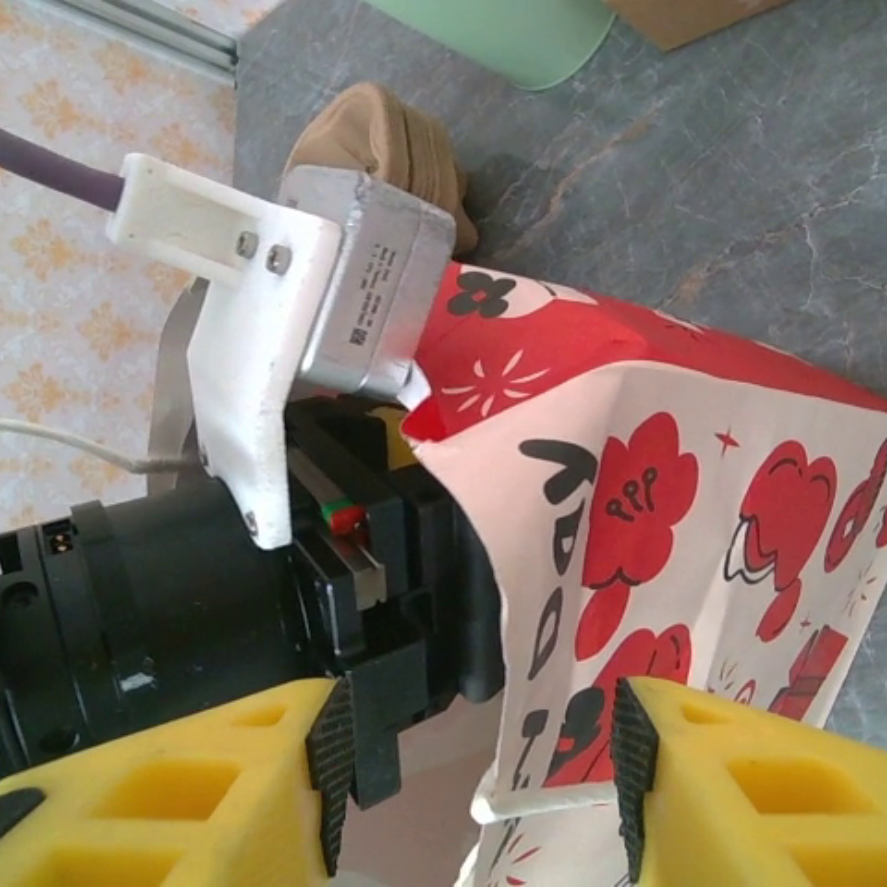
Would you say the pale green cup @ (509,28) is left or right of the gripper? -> Right, no doubt.
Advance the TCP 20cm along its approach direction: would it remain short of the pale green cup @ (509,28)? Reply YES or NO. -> YES
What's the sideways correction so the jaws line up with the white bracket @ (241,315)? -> 5.1cm to the left, roughly.
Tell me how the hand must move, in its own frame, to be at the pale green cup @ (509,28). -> The hand-frame displacement from the fingertips to the pale green cup @ (509,28) is 1.6cm to the right, 10.2cm up and 38.5cm forward.
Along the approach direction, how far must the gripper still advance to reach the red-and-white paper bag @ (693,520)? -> Approx. 7.9cm.
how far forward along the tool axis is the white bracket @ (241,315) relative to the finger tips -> Looks like 8.0cm.
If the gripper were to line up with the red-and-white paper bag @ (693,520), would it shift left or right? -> Right, judging by the image.
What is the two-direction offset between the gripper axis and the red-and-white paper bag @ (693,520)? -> The gripper should go 5.2cm to the right and 2.2cm down.
